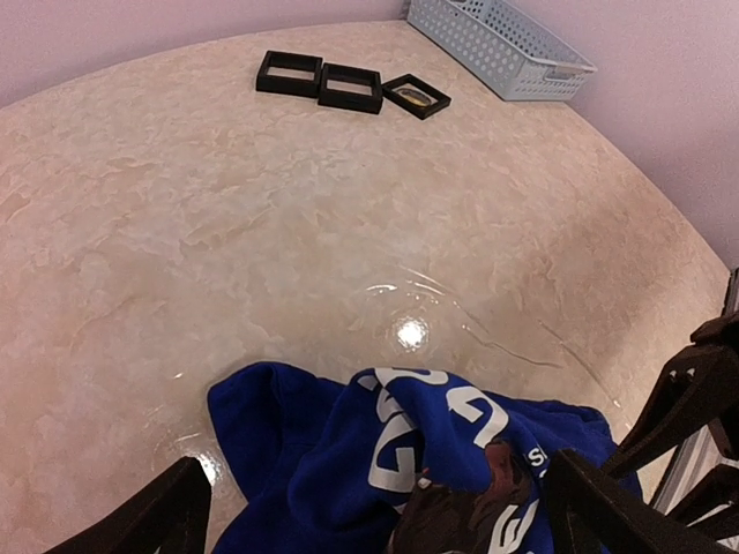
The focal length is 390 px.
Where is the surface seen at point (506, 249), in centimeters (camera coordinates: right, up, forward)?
(12.5, 2.2, 35.3)

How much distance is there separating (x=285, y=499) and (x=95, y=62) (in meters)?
0.526

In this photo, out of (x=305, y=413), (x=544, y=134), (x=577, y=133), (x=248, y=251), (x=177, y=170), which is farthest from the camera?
(x=577, y=133)

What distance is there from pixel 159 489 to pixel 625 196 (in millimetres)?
591

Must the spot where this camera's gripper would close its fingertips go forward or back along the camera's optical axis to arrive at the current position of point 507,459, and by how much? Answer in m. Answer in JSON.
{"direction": "forward", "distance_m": 0.042}

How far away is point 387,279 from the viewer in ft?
0.991

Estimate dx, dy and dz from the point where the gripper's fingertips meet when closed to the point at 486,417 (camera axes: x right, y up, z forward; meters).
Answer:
(0.044, -0.001, 0.049)

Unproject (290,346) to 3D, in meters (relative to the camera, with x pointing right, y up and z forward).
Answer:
(-0.050, -0.047, 0.254)

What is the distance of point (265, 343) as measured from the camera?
0.825 ft

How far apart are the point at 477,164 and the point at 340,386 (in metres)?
0.294

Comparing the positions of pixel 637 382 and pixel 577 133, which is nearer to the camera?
pixel 637 382

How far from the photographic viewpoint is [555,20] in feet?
1.950

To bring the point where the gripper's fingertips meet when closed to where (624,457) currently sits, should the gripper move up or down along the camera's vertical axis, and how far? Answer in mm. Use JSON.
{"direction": "down", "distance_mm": 30}

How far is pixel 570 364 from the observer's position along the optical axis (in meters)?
0.298

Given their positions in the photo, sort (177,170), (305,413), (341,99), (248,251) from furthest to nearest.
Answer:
(341,99), (177,170), (248,251), (305,413)

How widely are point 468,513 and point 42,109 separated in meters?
0.524

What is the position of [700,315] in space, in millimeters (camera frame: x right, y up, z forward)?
(412, -52, 384)

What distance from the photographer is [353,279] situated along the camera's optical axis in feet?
0.968

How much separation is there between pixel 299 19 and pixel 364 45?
114 millimetres

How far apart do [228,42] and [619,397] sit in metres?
0.606

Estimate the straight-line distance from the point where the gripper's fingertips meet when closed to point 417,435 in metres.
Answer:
0.050

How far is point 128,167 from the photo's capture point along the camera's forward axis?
30.5 centimetres

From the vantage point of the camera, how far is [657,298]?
0.375m

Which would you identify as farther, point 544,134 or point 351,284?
point 544,134

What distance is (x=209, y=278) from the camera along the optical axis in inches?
10.49

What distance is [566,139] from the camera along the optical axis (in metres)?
0.519
